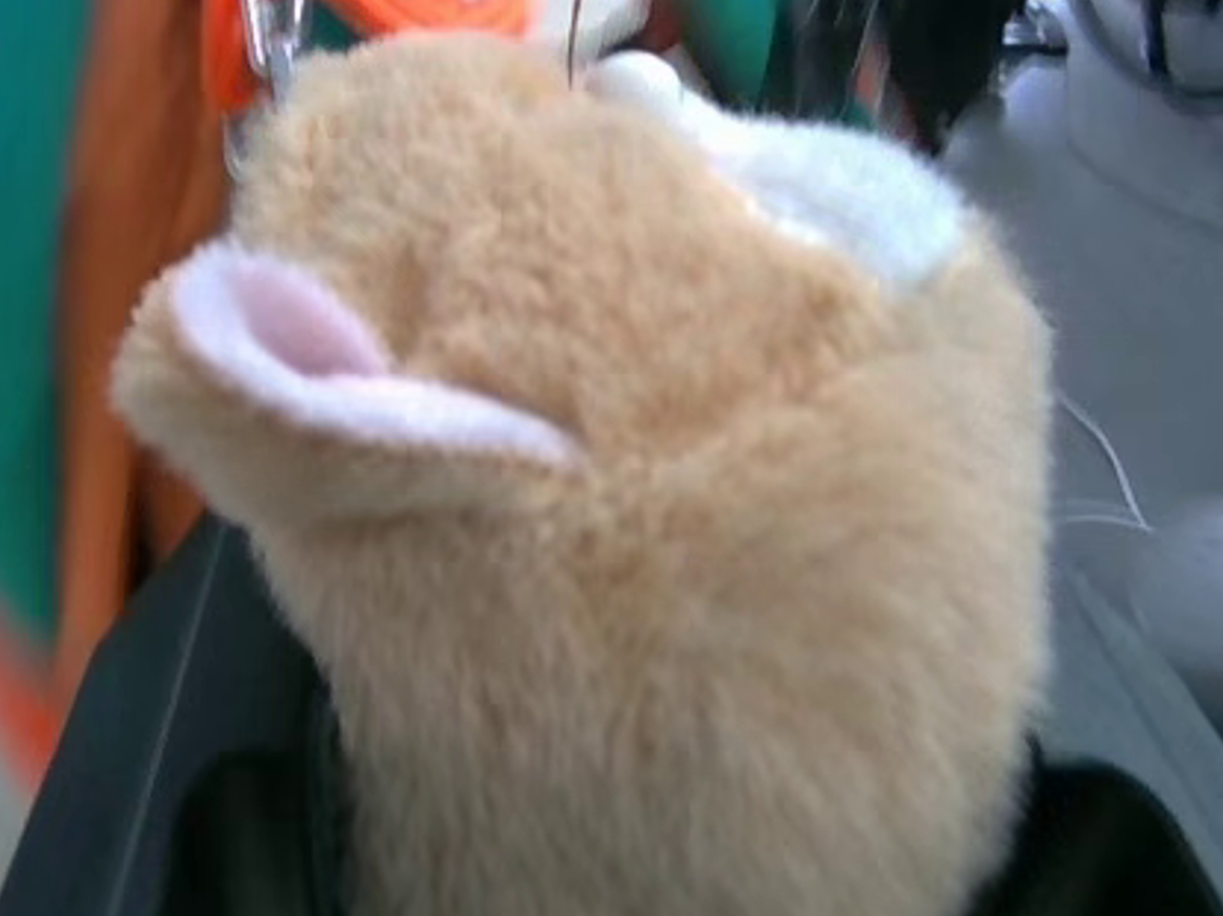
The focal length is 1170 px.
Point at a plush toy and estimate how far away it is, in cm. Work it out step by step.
Location: (614, 407)
Endpoints: (251, 534), (1044, 534)
Size in the image = 1044 − 251 = 793 px
Physical size ≈ 4.3 cm
Distance from the camera = focal length × physical size ÷ size in the image = 1170 × 4.3 ÷ 793 = 6.3 cm
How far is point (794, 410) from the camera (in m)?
0.06
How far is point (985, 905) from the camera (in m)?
0.06
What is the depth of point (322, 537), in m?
0.06
